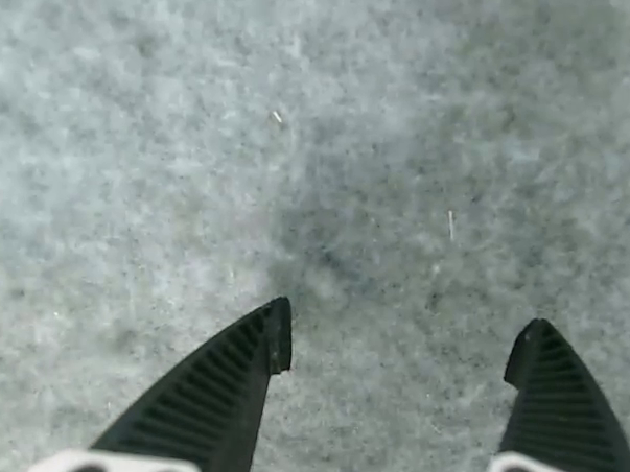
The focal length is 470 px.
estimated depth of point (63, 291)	12.5cm
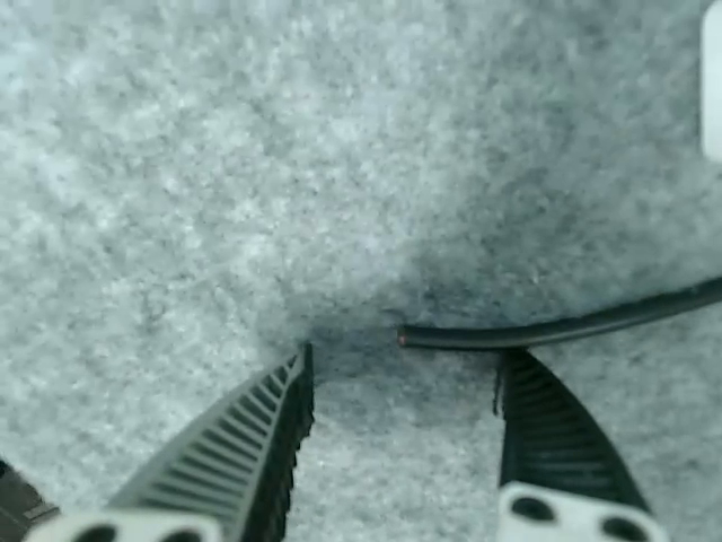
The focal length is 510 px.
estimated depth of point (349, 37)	12.0cm
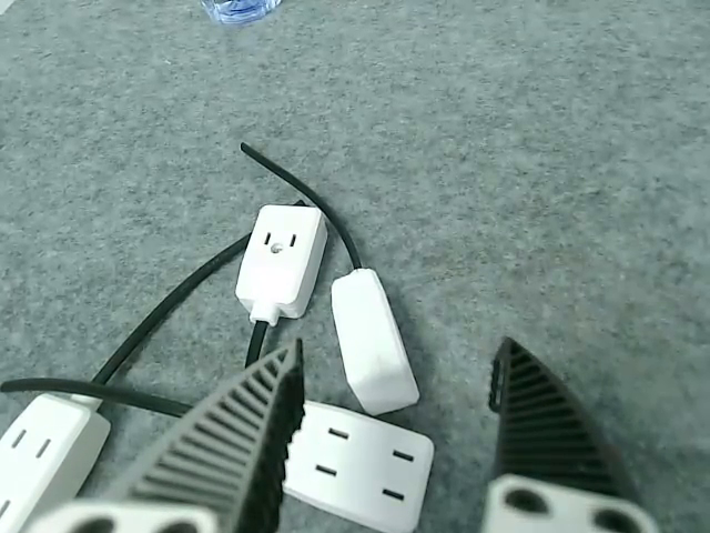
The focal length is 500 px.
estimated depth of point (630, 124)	26.6cm
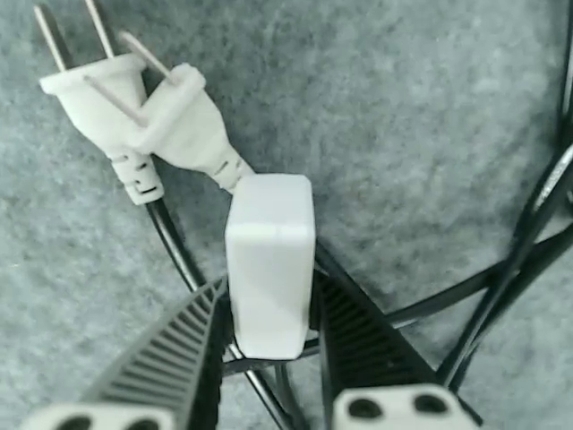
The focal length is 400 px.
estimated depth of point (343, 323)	9.8cm
